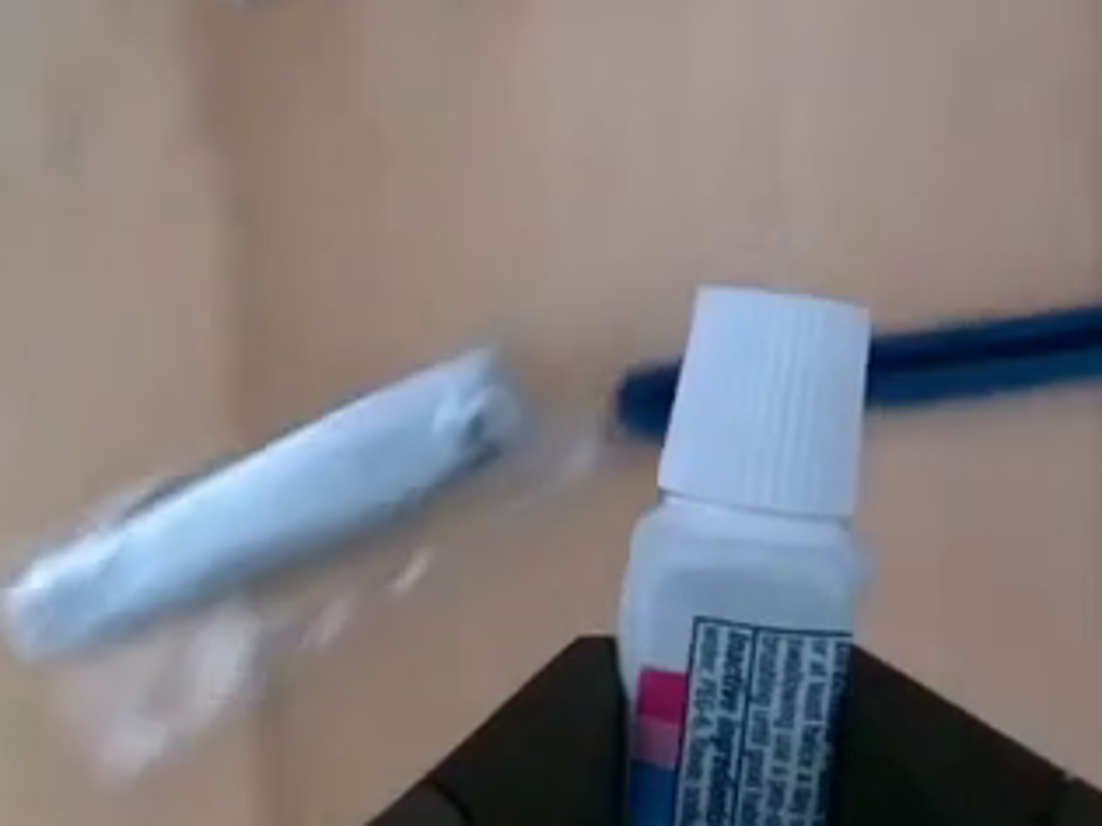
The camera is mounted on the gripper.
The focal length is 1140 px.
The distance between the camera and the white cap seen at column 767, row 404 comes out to 9.2 centimetres.
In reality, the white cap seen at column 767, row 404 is 1.5 centimetres wide.
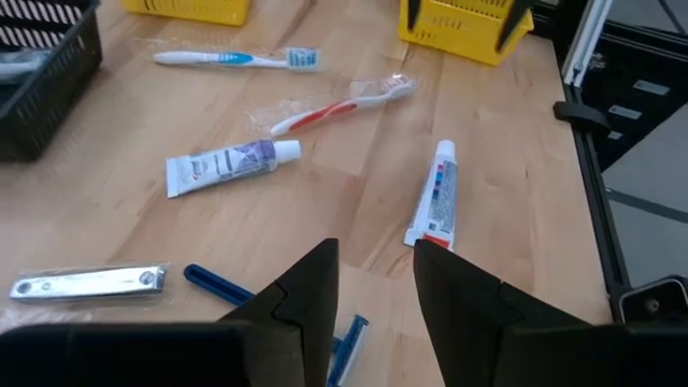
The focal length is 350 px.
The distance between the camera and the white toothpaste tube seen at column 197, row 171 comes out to 25.4 centimetres.
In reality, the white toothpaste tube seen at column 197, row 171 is 2.5 centimetres wide.
